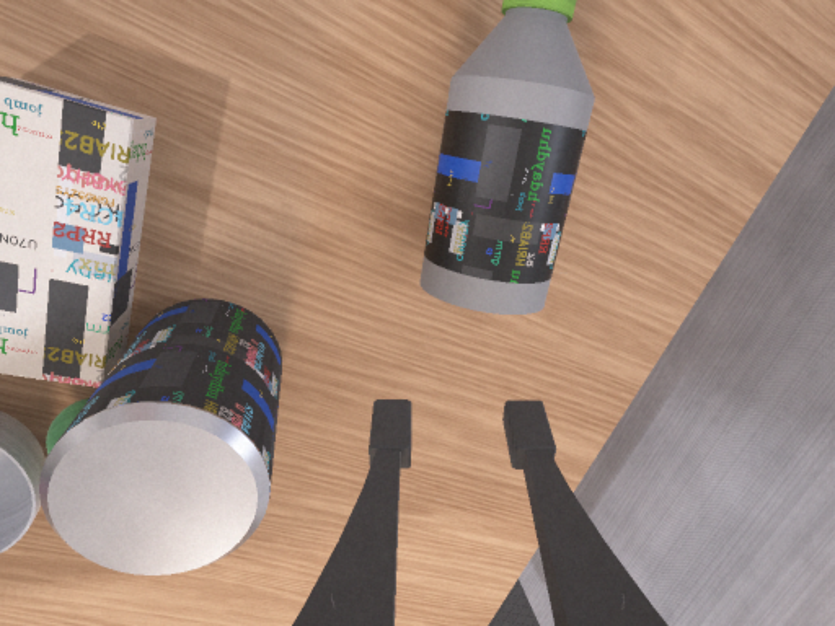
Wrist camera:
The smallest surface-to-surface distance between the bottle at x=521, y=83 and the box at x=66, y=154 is 125 millimeters.
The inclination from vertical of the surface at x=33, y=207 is 90°.
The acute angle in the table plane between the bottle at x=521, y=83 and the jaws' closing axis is 82°.
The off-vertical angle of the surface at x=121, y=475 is 90°.
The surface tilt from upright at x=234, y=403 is 0°.
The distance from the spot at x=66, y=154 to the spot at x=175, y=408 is 113 millimeters.
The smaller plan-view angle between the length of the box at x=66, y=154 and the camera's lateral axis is 73°.
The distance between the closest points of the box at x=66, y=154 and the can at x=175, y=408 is 5 millimeters.
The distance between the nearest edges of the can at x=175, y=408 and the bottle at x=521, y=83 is 81 millimeters.
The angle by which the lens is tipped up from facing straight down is 24°.
